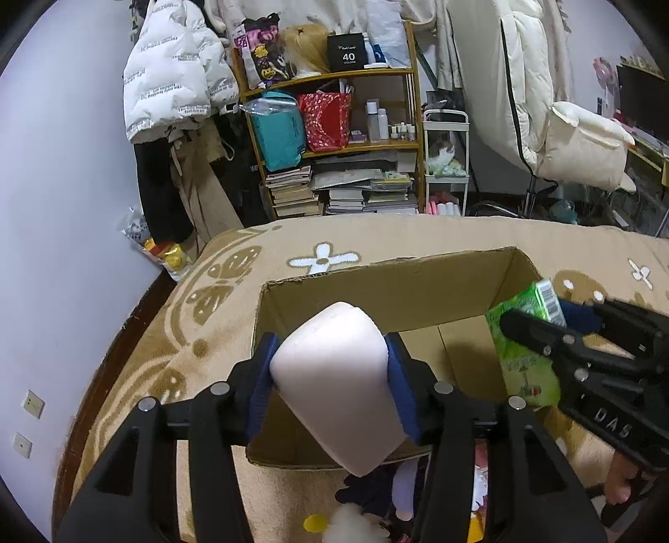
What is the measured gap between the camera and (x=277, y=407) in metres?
0.185

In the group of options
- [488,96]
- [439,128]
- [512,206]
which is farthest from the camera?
[512,206]

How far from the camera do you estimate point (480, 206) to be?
46.03 inches

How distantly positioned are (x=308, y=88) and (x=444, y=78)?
612 millimetres

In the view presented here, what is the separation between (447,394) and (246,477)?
227mm

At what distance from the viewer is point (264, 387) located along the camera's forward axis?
87mm

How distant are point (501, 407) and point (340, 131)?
1.045 m

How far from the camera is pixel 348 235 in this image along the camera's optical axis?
18.29 inches

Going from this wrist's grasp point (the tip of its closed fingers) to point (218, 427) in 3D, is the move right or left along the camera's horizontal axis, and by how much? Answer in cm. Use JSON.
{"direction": "left", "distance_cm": 3.1}

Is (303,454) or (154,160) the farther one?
(154,160)

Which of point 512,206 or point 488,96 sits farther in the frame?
point 512,206

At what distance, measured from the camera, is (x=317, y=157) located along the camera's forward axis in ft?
3.336

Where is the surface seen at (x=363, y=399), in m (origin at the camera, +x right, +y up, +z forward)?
(0.014, -0.054, 0.099)

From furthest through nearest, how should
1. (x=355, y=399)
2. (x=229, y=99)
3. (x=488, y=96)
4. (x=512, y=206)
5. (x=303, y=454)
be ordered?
(x=512, y=206)
(x=229, y=99)
(x=488, y=96)
(x=303, y=454)
(x=355, y=399)

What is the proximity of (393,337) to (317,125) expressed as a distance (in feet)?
3.258

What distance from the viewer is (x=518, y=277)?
0.666 feet

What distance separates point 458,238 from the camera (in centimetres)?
41.6

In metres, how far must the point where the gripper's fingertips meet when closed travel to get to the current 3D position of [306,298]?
0.099

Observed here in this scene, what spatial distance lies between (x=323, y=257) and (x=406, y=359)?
0.330 m

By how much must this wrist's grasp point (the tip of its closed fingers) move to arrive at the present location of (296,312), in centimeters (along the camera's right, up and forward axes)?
(-3.2, -0.2, 10.8)

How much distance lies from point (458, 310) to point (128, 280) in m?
1.228

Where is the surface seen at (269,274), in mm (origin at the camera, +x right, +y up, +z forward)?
(-98, -2, 402)

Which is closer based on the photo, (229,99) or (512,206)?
(229,99)

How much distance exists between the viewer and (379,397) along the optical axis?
0.101m

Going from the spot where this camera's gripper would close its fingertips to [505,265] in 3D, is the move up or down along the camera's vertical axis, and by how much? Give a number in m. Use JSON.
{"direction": "up", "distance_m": 0.042}

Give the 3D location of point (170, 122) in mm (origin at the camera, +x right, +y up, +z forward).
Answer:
(-477, 447, 561)

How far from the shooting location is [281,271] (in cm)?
40.2
